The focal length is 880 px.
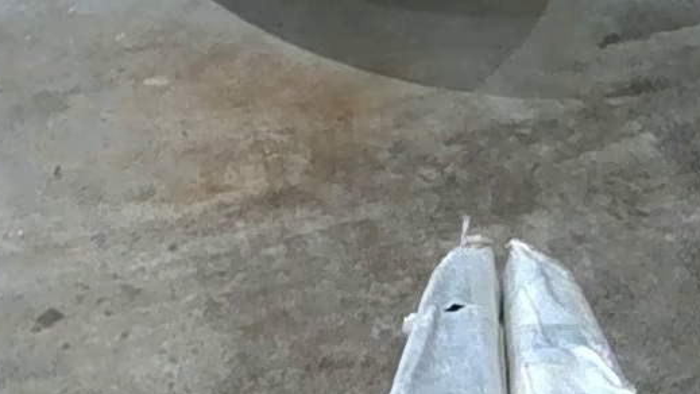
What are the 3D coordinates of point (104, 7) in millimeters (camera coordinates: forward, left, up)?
(1144, 301, 229)

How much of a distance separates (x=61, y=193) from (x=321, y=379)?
1.142 ft

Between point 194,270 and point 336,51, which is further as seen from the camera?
point 336,51

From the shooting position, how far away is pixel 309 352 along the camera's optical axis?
32.25 inches

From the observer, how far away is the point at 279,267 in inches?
34.79

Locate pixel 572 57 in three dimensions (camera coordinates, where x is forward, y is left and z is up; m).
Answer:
(1.131, -0.285, 0.176)

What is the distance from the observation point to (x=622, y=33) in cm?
117.1

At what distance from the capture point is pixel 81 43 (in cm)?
109.5

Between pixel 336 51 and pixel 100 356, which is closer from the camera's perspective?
pixel 100 356

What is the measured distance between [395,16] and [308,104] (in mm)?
205

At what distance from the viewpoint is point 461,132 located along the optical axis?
1029mm

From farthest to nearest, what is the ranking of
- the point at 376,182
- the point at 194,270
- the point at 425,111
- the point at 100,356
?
the point at 425,111, the point at 376,182, the point at 194,270, the point at 100,356

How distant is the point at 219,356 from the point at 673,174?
0.562 meters

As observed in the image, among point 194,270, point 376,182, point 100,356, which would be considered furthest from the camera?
point 376,182

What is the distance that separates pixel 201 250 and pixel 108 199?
0.120m

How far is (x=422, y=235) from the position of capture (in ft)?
3.026

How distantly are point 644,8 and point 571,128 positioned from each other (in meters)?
0.280

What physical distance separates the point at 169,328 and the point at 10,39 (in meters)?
0.462

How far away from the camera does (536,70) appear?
3.642 ft

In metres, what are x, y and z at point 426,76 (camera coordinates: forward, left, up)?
(1.091, -0.095, 0.144)

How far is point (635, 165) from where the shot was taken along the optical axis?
1.010m

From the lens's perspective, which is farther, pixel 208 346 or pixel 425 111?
pixel 425 111

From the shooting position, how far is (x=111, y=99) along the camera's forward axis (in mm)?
1035
